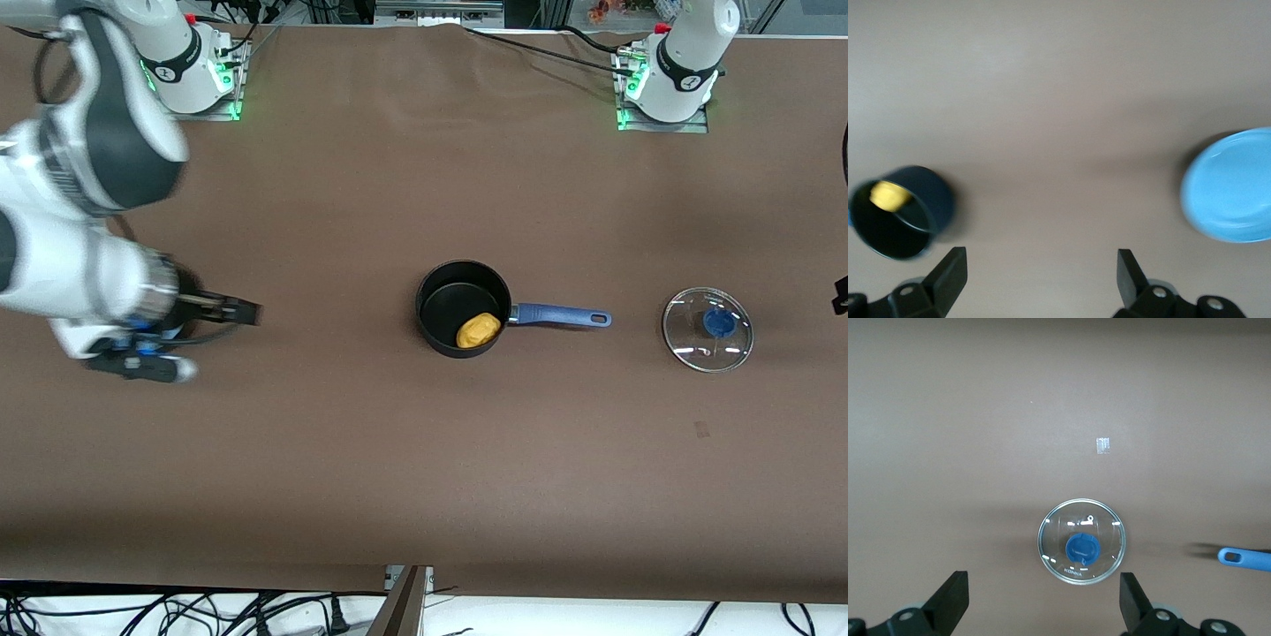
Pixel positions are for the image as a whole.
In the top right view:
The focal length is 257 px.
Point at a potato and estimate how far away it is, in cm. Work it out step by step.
Position in the image: (889, 194)
Opposite edges: (883, 209), (896, 184)
Apparent span = √((896 - 883)² + (209 - 184)²) = 28 px
Physical span ≈ 5.2 cm
Depth = focal length × physical span / apparent span = 257 × 5.2 / 28 = 47.7 cm
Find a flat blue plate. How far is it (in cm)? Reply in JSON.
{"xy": [1231, 186], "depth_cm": 42.9}
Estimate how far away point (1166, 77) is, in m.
0.39
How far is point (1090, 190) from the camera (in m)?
0.47
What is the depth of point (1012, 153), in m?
0.47
